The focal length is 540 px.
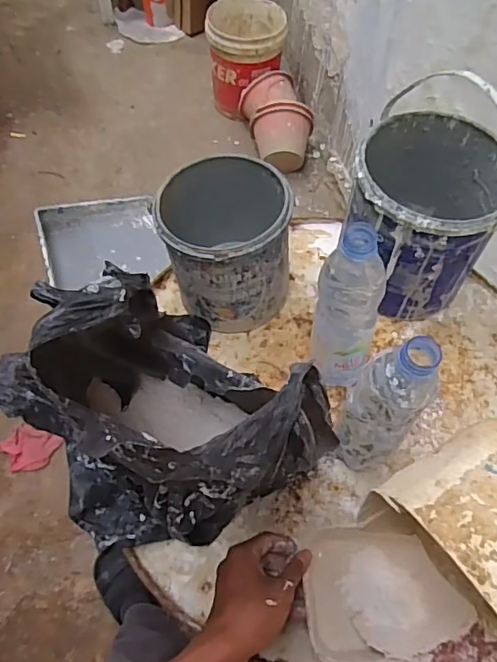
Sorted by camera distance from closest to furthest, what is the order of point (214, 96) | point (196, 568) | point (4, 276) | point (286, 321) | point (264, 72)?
point (196, 568), point (286, 321), point (4, 276), point (264, 72), point (214, 96)

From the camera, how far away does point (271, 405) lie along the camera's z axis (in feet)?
1.20

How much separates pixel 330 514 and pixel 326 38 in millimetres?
1996

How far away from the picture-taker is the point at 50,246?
52.78 inches

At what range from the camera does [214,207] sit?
648 millimetres

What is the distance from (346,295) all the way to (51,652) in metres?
1.29

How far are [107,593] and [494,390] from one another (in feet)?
3.50

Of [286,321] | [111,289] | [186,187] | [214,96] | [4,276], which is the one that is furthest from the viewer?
[214,96]

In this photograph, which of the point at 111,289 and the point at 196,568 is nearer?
the point at 111,289

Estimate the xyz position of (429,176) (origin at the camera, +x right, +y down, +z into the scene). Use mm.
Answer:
(247, -210, 719)

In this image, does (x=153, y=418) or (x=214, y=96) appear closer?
(x=153, y=418)

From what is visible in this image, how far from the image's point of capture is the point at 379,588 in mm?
534

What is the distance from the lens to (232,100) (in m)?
2.32

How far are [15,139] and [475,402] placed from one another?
232.6cm

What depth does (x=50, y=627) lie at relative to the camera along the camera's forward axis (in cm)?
135.8

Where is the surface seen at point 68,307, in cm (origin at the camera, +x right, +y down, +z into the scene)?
(-12.4, -1.6, 37.2)

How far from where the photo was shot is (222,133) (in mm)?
2347

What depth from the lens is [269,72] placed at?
2189mm

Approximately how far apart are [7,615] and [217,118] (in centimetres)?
200.6

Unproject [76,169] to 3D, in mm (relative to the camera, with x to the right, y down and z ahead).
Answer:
(-730, -687, 2278)

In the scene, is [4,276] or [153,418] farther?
[4,276]

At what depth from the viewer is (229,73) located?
2250mm

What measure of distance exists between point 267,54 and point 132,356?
207.3 cm
